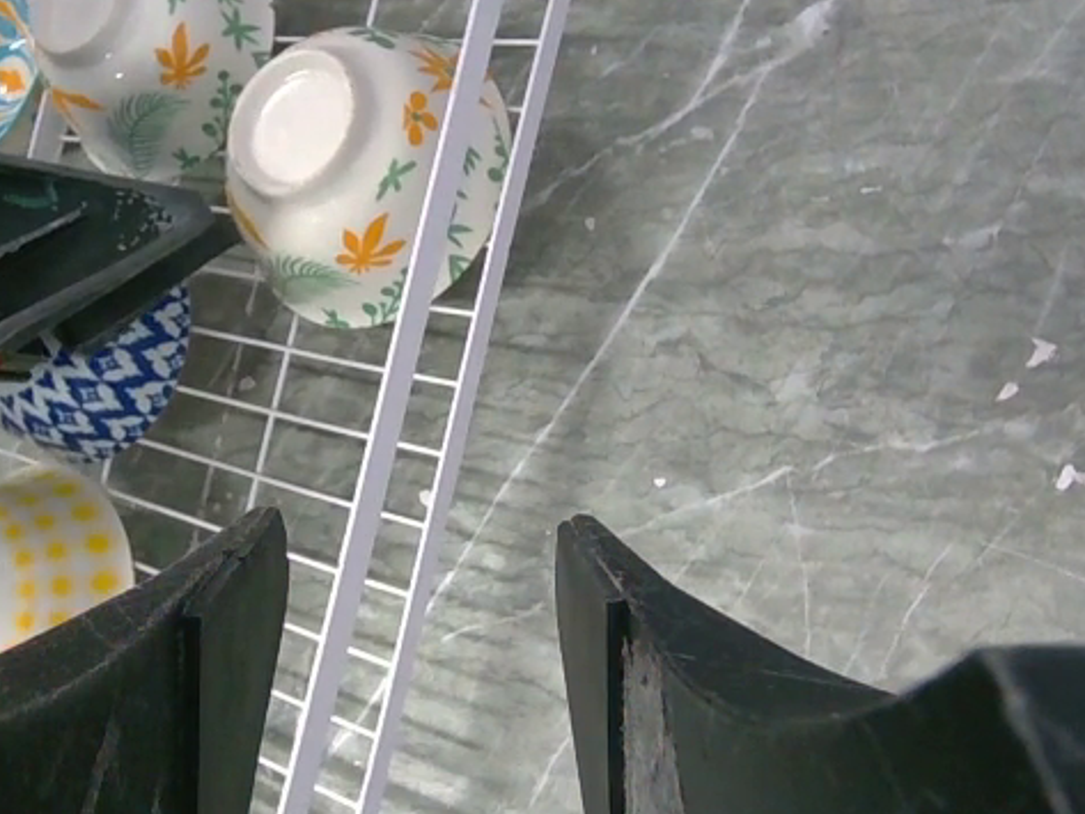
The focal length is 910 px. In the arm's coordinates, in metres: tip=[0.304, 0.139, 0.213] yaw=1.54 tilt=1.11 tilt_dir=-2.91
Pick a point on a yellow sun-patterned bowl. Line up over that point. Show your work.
Yellow sun-patterned bowl: at (12, 560)
Going straight down, the gripper lands at: (697, 546)
Gap right in the picture ≈ -0.245 m
Gap up in the picture ≈ -0.008 m
Picture right, in the arm's axes = (cos(yaw), sin(yaw)) = (cos(1.54), sin(1.54)) = (0.031, 1.000)
Picture up, in the arm's axes = (-sin(yaw), cos(yaw)) = (-1.000, 0.031)
Move = gap right * picture right + gap up * picture up = -0.245 * (0.031, 1.000) + (-0.008) * (-1.000, 0.031) = (0.000, -0.245) m
New position = tip + move = (0.304, 0.139) + (0.000, -0.245) = (0.304, -0.106) m
Length of the move = sqrt(0.000^2 + (-0.245)^2) = 0.245 m
Lined up before moving (within 0.02 m)? 0.245 >= 0.02, so no
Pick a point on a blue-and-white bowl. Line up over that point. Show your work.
Blue-and-white bowl: at (83, 407)
Going straight down, the gripper lands at: (697, 546)
Gap right in the picture ≈ -0.227 m
Gap up in the picture ≈ 0.054 m
Picture right, in the arm's axes = (cos(yaw), sin(yaw)) = (cos(1.54), sin(1.54)) = (0.031, 1.000)
Picture up, in the arm's axes = (-sin(yaw), cos(yaw)) = (-1.000, 0.031)
Move = gap right * picture right + gap up * picture up = -0.227 * (0.031, 1.000) + 0.054 * (-1.000, 0.031) = (-0.061, -0.225) m
New position = tip + move = (0.304, 0.139) + (-0.061, -0.225) = (0.243, -0.086) m
Length of the move = sqrt((-0.061)^2 + (-0.225)^2) = 0.233 m
Lined up before moving (within 0.02 m)? 0.233 >= 0.02, so no
